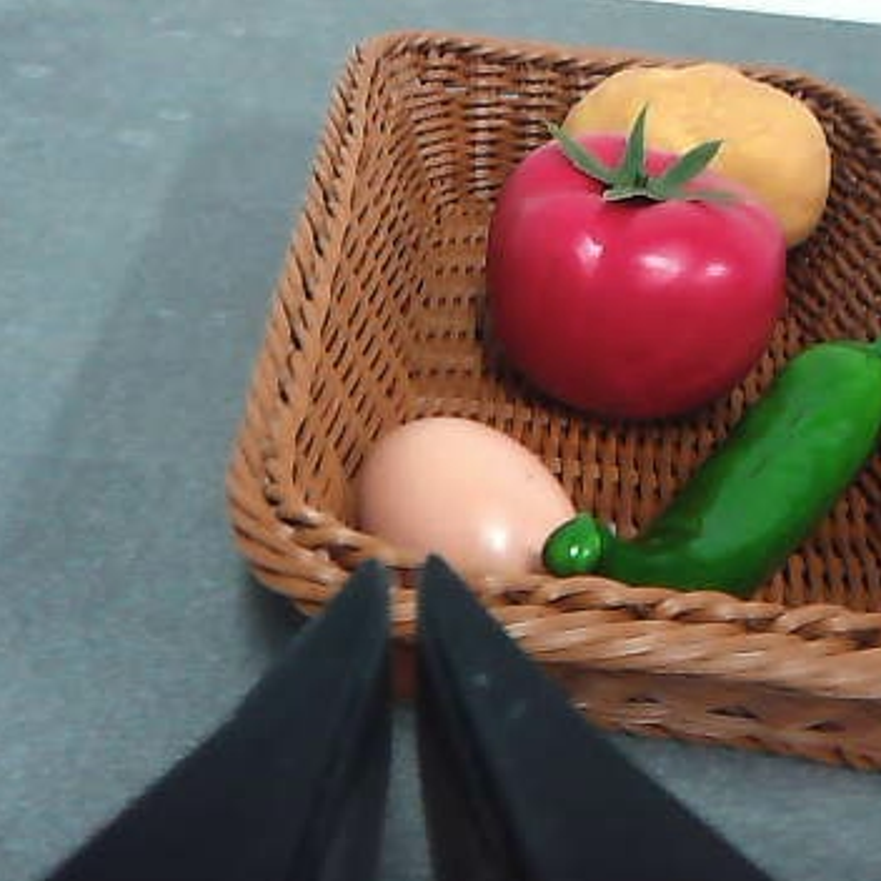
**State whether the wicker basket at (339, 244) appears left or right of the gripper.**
left

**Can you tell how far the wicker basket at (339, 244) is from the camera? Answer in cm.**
29.7

